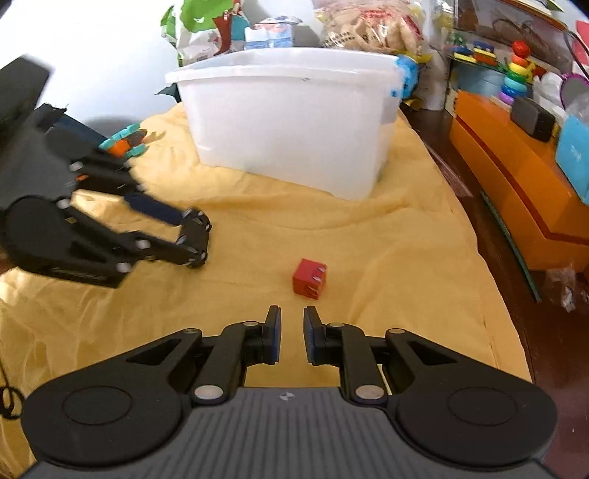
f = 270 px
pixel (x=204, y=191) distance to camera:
0.307 m
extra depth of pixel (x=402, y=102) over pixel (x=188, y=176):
0.154 m
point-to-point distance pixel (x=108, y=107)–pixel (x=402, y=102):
0.945 m
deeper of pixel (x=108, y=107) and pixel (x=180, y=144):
pixel (x=108, y=107)
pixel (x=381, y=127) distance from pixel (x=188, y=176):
0.246 m
